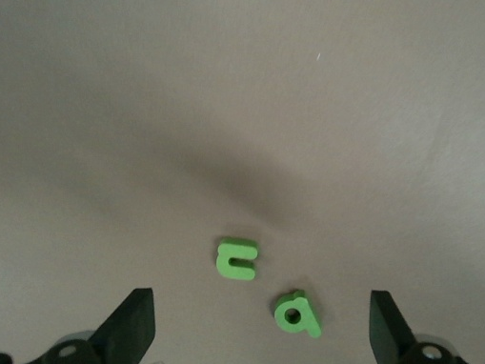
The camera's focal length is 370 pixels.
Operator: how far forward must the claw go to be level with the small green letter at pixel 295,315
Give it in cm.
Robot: About 7.2cm.
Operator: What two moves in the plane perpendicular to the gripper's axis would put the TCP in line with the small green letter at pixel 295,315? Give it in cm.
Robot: Right by 1.7cm, then down by 3.8cm.
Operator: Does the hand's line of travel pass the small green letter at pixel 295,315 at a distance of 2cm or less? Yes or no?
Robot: No
